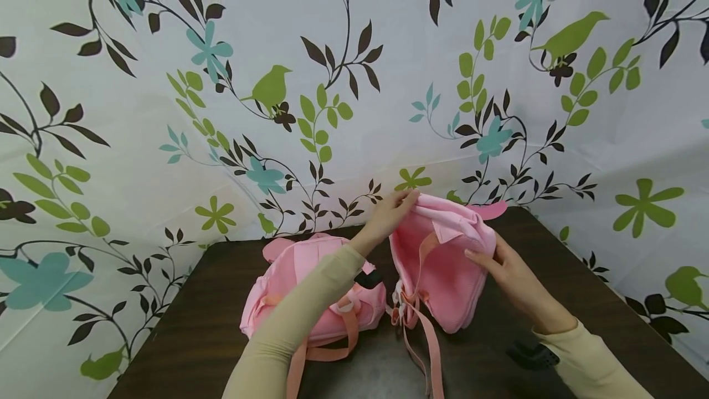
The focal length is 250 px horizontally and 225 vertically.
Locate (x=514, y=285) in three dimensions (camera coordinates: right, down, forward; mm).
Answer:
(207, 126, 335)

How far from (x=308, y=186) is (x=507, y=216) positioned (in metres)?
0.587

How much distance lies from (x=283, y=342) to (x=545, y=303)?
34.8 cm

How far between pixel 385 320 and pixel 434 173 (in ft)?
1.313

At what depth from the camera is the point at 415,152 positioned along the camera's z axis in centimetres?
59.7

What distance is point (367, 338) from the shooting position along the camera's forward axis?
50.5 cm

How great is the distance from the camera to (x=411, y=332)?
1.520 ft

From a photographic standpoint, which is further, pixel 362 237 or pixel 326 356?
pixel 326 356

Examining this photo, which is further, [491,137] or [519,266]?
[491,137]

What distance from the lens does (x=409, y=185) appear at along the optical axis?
0.684 metres

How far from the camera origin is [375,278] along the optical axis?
44.6 cm

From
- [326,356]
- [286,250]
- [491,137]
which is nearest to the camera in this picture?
[326,356]

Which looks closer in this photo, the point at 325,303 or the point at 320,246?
the point at 325,303

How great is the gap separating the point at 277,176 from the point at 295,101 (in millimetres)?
207

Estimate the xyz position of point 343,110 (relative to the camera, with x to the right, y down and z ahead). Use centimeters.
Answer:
(-3.0, -19.7, 50.8)

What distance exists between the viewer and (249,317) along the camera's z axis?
507 millimetres

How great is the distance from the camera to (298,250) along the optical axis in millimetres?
678

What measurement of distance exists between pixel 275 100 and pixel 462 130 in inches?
16.06

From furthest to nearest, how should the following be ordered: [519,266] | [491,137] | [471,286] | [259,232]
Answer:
[259,232] > [491,137] > [471,286] > [519,266]

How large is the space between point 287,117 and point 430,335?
0.492 metres

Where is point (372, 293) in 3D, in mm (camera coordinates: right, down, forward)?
(31, 218, 530)

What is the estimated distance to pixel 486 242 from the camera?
371mm

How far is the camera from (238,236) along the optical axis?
796 millimetres
